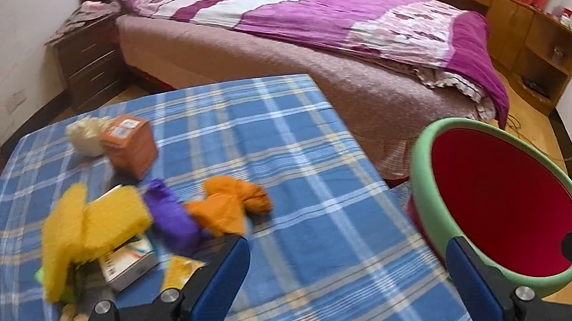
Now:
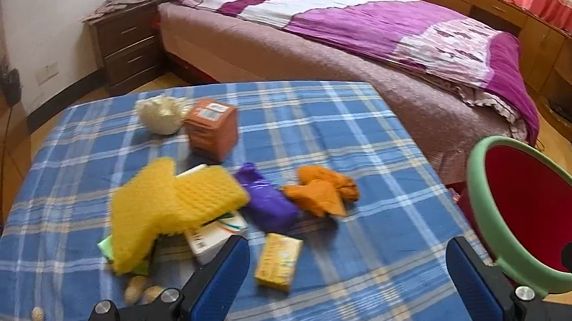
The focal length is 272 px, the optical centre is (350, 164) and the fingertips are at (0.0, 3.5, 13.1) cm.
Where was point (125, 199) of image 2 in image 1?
[50, 229]
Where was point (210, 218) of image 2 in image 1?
[119, 243]
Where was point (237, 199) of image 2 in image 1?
[140, 221]
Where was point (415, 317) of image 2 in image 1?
out of view
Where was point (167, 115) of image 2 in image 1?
[92, 137]
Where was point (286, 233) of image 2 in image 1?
[192, 255]
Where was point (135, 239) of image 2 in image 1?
[53, 269]
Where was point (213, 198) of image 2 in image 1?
[117, 222]
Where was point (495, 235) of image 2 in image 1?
[443, 236]
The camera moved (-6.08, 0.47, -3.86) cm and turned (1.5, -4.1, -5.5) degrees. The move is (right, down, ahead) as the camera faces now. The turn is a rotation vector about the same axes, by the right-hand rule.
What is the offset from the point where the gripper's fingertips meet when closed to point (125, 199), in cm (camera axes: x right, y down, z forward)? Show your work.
Match in image 1: (50, 229)
Lens distortion: too large to triangulate
Depth ≈ 16.7 cm
Right of the camera ≈ -18.7 cm
Down from the camera ≈ 2.9 cm
From the fingertips = (right, down, depth) − fingertips = (-18.7, 2.9, 16.7) − (0.0, 3.5, 13.1) = (-18.7, -0.6, 3.6) cm
Between the fingers? no
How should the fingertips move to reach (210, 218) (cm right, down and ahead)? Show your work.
Match in image 1: (119, 243)
Lens distortion: too large to triangulate
Depth ≈ 19.2 cm
Right of the camera ≈ -11.1 cm
Down from the camera ≈ 4.3 cm
From the fingertips = (right, down, depth) − fingertips = (-11.1, 4.3, 19.2) − (0.0, 3.5, 13.1) = (-11.1, 0.8, 6.1) cm
Between the fingers? no
